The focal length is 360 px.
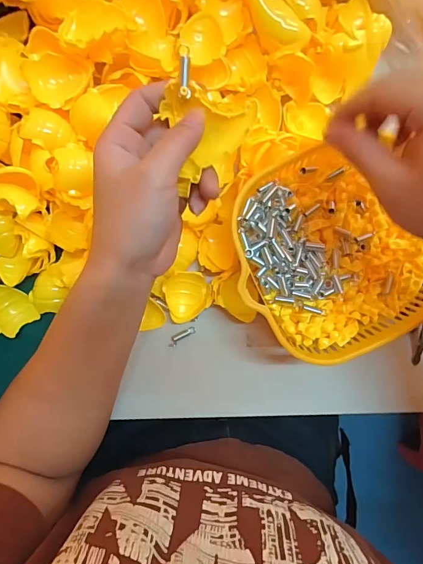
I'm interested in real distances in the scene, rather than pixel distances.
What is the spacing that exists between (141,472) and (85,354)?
11.2cm

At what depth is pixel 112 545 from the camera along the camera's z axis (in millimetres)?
214

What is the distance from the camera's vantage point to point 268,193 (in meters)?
0.294

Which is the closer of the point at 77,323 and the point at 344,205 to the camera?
the point at 77,323

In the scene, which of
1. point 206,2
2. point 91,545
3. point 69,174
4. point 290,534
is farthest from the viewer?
point 206,2

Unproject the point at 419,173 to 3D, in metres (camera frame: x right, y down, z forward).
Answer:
(0.112, -0.058, 0.196)

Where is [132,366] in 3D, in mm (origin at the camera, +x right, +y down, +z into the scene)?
(-74, 79, 339)

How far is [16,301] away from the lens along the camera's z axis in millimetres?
332

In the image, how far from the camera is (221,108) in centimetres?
22.8

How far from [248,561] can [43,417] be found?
0.166 meters

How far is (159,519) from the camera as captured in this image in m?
0.242

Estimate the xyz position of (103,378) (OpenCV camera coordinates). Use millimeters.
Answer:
(-79, 71, 267)

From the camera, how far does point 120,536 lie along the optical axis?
0.723 feet

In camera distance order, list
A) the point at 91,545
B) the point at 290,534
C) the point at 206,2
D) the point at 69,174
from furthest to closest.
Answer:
the point at 206,2, the point at 69,174, the point at 290,534, the point at 91,545

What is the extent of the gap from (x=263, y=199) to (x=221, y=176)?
0.069 m

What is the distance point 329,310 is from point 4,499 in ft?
0.900

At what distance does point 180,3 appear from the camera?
11.88 inches

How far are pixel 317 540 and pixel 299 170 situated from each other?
0.899 ft

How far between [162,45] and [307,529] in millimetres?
393

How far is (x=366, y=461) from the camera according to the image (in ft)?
3.584

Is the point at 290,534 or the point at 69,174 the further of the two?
the point at 69,174

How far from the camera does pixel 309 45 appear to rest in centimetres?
31.8

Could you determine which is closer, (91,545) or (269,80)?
(91,545)
